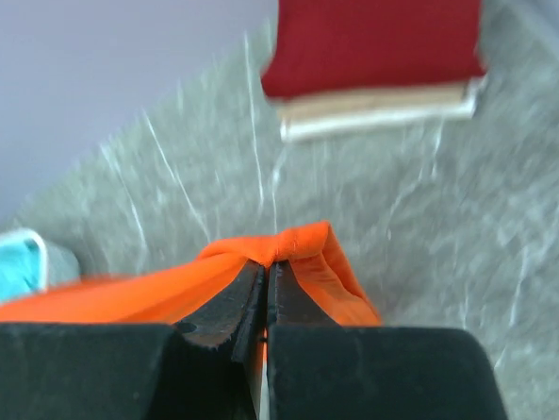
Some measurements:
The picture puts pixel (466, 228) at a depth of 41.3 cm.
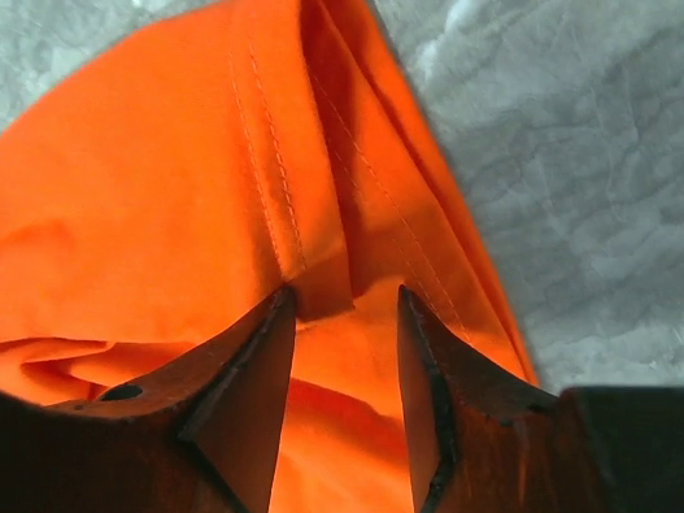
The picture puts pixel (151, 22) at a depth of 13.4 cm.
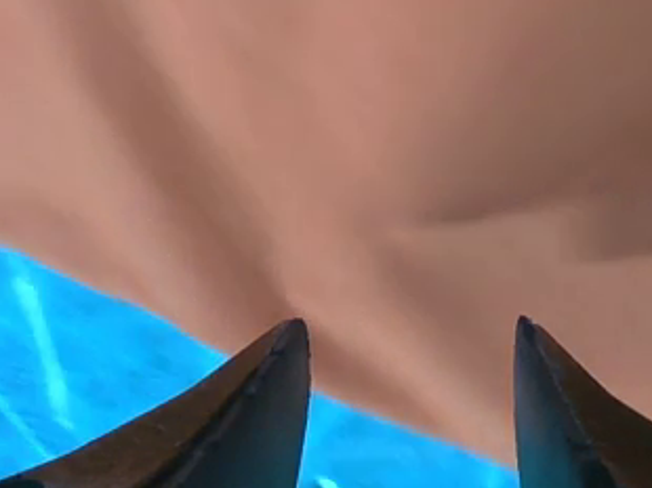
The picture puts pixel (38, 278) at a depth of 22.1 cm.
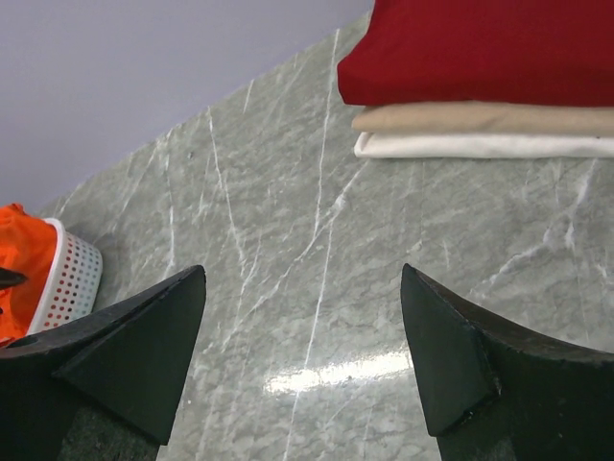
The picture puts pixel (217, 215) at a depth of 51.5 cm.
